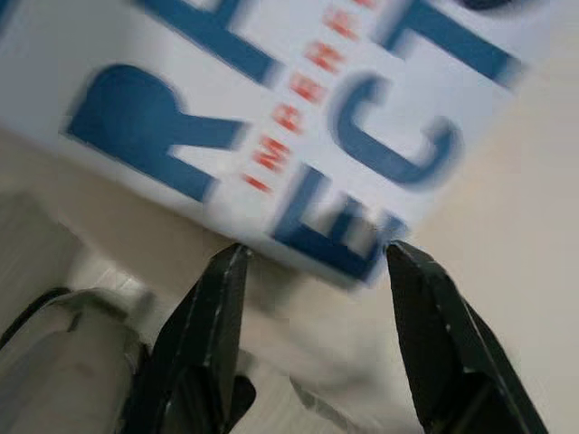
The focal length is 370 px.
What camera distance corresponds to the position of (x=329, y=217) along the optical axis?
11.1 cm

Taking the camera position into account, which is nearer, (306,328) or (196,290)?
(196,290)

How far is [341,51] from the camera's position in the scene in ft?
0.33

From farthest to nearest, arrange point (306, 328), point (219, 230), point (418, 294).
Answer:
point (306, 328)
point (219, 230)
point (418, 294)

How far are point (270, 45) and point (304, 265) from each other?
0.211 feet

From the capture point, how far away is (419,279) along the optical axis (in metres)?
0.08

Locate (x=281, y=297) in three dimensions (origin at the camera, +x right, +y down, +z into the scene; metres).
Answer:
(-0.003, 0.027, 0.125)

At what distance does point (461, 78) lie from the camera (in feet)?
0.34

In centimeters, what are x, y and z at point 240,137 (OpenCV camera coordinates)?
(-1.4, -2.2, 10.3)

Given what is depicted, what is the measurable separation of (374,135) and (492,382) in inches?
2.71

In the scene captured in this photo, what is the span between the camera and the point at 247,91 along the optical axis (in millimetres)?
100

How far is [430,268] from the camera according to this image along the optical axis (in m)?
0.08

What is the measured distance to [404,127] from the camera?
106 mm

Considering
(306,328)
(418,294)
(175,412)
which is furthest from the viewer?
(306,328)

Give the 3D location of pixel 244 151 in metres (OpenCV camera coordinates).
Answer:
(-0.013, -0.019, 0.104)

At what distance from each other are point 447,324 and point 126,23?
0.10m

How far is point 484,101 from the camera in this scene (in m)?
0.11

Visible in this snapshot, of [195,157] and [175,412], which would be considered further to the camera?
[195,157]

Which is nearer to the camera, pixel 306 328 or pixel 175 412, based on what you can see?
pixel 175 412

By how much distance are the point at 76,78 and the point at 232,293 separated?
0.227 ft

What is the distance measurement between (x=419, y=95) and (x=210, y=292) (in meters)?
0.08

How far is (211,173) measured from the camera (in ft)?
0.34

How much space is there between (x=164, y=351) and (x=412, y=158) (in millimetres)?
84
